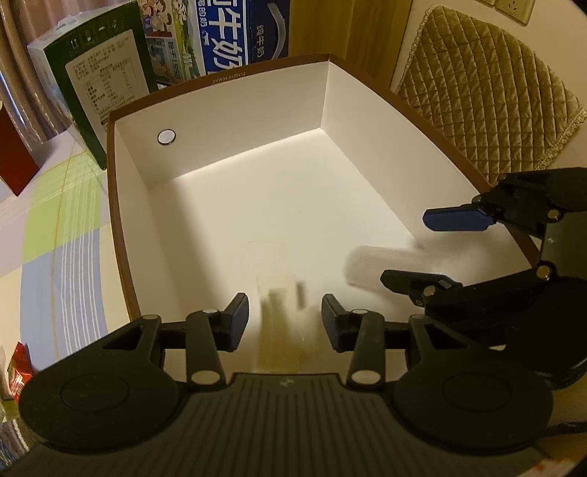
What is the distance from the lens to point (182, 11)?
0.27 metres

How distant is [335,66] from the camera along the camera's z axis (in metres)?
0.27

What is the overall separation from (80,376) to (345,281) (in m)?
0.23

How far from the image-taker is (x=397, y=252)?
0.27 m

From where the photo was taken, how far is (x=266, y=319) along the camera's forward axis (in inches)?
9.02

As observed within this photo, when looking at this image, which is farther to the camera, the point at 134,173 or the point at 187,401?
the point at 134,173

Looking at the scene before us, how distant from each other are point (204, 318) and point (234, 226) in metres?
0.19

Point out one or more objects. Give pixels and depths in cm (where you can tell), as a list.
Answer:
- checked table cover [55, 227]: 26.8 cm
- clear plastic cup [385, 266]
- white-lined cardboard box [227, 172]: 31.2 cm

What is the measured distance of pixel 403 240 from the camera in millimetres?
274

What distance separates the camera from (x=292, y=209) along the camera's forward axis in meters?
0.29

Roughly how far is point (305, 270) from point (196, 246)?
0.359 feet

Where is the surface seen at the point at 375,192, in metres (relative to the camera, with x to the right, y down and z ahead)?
(0.102, -0.047, 0.305)

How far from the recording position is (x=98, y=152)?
0.29m

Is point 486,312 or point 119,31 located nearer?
point 486,312

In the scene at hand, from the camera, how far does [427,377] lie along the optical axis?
0.06 m

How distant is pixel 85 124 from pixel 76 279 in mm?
188

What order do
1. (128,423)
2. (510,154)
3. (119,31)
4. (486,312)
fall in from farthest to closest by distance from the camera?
(510,154)
(119,31)
(486,312)
(128,423)

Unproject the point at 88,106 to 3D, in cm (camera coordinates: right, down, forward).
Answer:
(-24.2, -15.5, 24.0)
